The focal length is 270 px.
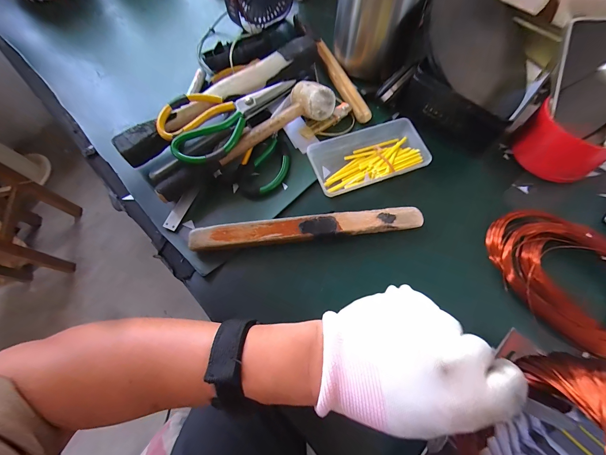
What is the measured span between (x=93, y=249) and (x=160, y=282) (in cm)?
30.3

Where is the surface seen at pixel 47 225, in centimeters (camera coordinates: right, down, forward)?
(-111.7, -1.0, 119.6)

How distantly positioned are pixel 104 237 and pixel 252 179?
1119mm

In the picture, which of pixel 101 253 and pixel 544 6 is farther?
pixel 101 253

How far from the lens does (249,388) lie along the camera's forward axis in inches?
7.65

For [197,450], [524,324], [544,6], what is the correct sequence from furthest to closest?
1. [544,6]
2. [197,450]
3. [524,324]

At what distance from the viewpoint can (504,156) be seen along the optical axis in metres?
0.391

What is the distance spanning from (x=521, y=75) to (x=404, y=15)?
0.214 meters

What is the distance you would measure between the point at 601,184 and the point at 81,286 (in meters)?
1.564

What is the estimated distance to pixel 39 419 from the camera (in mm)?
183

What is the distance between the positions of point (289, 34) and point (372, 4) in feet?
0.676

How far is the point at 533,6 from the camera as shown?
1.482ft

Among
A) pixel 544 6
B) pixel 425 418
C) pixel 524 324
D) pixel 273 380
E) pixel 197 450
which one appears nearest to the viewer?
pixel 425 418

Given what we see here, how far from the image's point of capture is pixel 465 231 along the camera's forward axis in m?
0.343

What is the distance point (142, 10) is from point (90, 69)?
245 mm

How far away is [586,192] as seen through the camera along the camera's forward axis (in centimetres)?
36.7

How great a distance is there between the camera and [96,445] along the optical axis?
2.977ft

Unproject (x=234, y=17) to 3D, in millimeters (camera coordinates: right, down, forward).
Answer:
(-118, -363, 473)

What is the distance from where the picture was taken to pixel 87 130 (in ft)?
1.337

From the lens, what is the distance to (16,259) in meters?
1.057

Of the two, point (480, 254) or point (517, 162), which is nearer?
point (480, 254)

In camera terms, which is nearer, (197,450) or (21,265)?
(197,450)

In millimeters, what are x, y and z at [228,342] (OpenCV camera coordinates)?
(-55, 85, 204)
